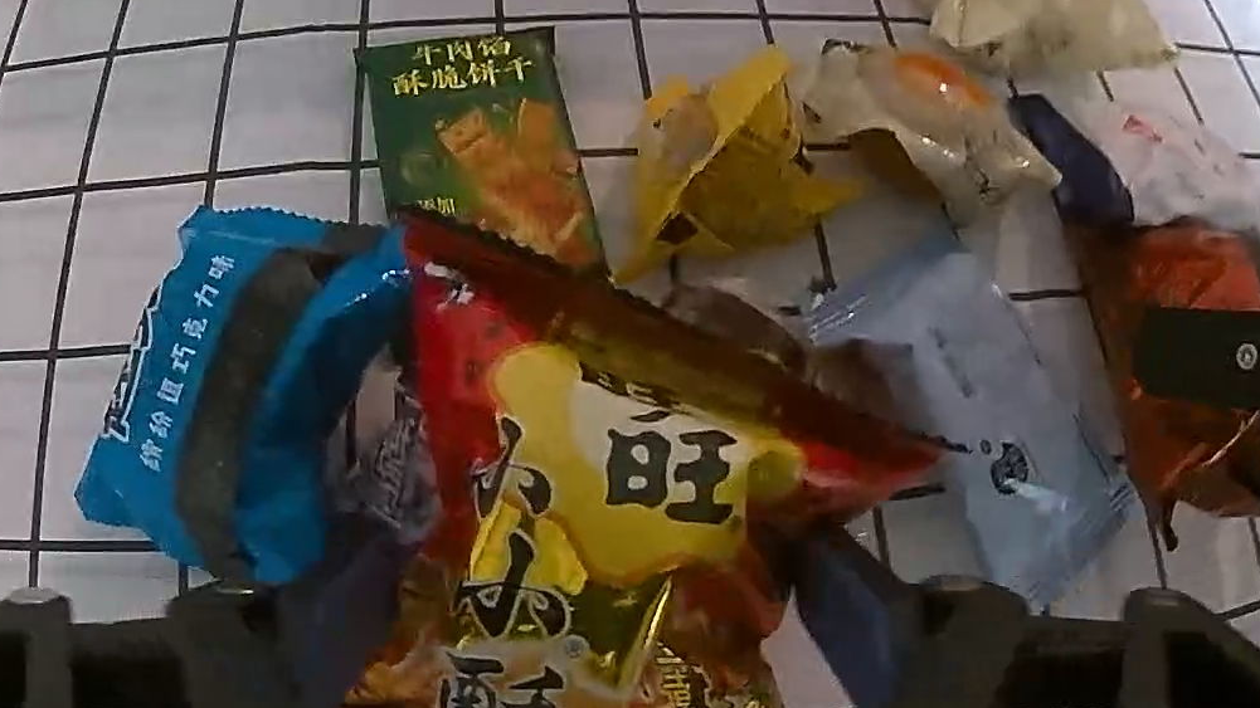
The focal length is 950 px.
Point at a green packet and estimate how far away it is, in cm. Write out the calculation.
Position in the image: (470, 118)
Endpoints: (381, 175), (573, 139)
Size in pixels = sqrt((573 - 381)**2 + (175 - 139)**2) = 195 px
Actual size ~ 4.6 cm
Depth = focal length * actual size / size in pixels = 950 * 4.6 / 195 = 22.4 cm
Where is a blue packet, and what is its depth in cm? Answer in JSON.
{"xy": [253, 345], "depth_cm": 16.4}
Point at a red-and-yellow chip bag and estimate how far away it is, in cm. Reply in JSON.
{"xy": [589, 606], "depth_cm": 12.9}
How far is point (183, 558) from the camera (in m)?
0.174
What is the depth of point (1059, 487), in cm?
18.8
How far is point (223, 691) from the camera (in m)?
0.075
